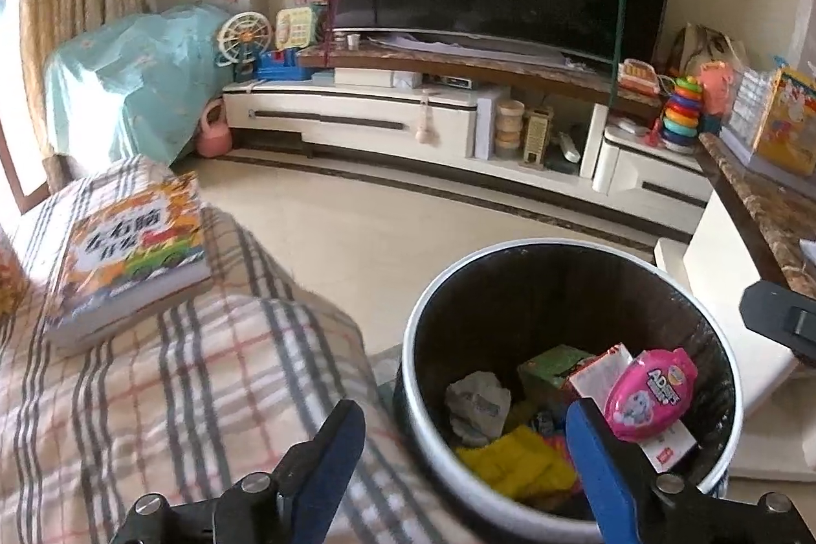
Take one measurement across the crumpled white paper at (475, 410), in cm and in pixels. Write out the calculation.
Real size ≈ 5.4 cm
Opposite edges: (450, 423), (510, 393)
Apparent size = sqrt((510 - 450)^2 + (423 - 393)^2) = 67 px
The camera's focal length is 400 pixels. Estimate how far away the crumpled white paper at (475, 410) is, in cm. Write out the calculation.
Depth = focal length * real size / apparent size = 400 * 5.4 / 67 = 32.2 cm
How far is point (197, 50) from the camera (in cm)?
118.2
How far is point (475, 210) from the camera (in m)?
1.272
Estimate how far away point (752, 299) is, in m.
0.113
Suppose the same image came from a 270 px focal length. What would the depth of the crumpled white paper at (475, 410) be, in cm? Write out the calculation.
Depth = focal length * real size / apparent size = 270 * 5.4 / 67 = 21.8 cm
